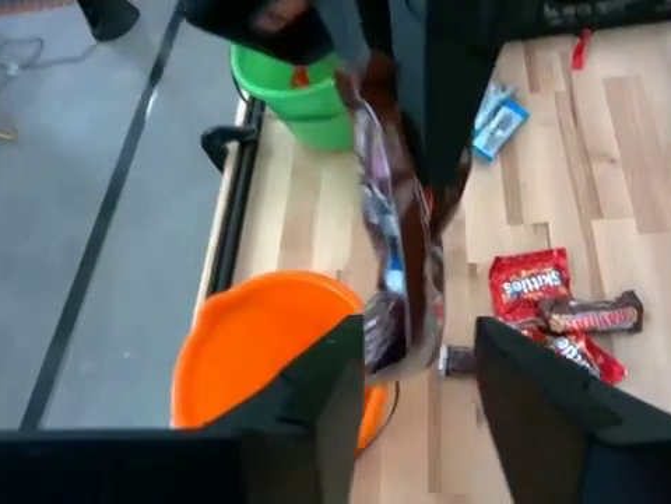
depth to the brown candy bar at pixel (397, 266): 10.7 centimetres
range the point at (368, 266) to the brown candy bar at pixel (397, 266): 40.3 centimetres
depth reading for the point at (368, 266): 50.9 centimetres
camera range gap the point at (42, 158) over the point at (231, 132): 151.1 centimetres
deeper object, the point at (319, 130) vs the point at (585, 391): The point at (319, 130)
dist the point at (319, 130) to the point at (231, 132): 14.1 centimetres
